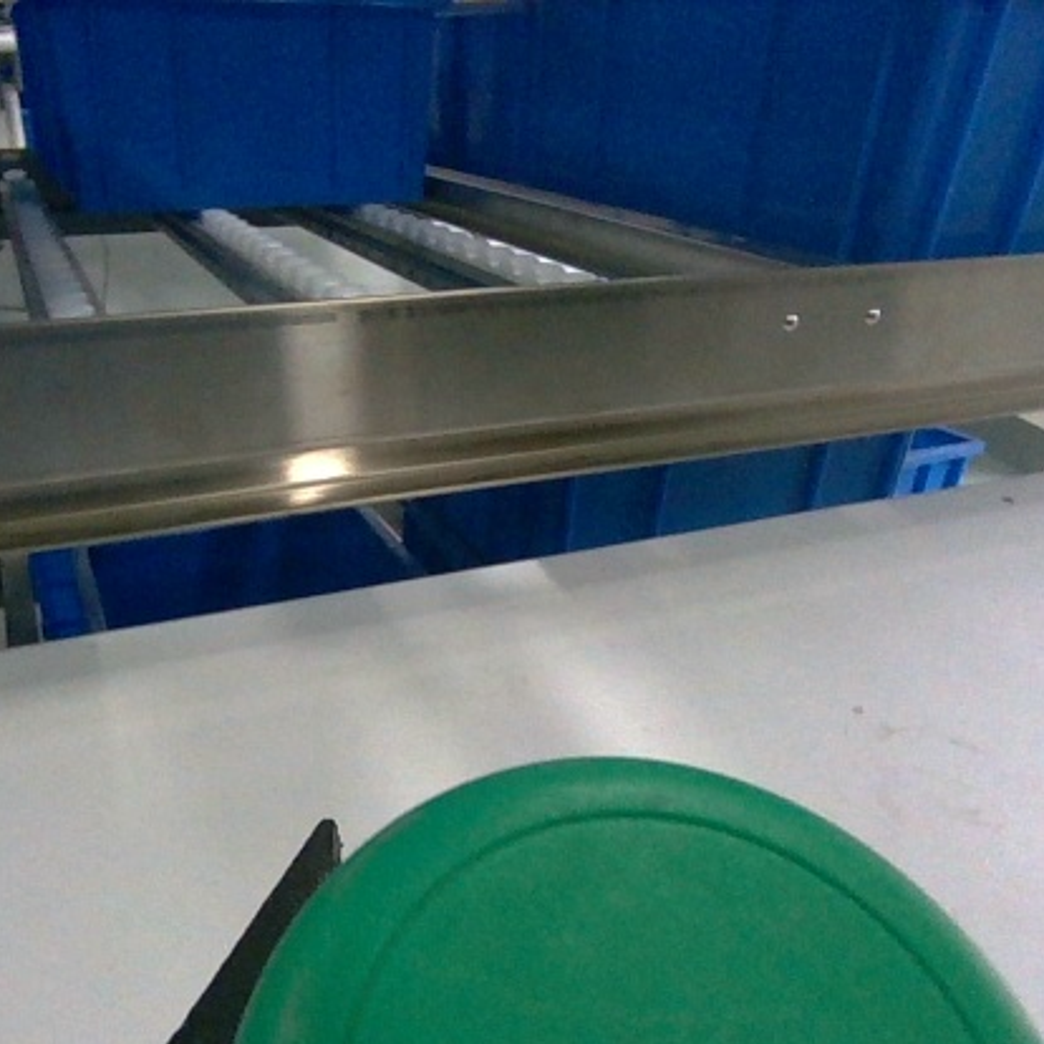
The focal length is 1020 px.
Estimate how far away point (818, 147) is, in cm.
59.2
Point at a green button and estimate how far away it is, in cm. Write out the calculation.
Position in the image: (664, 1009)
Opposite edges: (255, 983), (1002, 983)
Span in the image = 1002 - 255 = 747 px
Real span: about 5.5 cm
Depth = focal length * real span / span in the image = 1020 * 5.5 / 747 = 7.5 cm
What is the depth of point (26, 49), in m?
0.842
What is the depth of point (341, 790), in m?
0.451
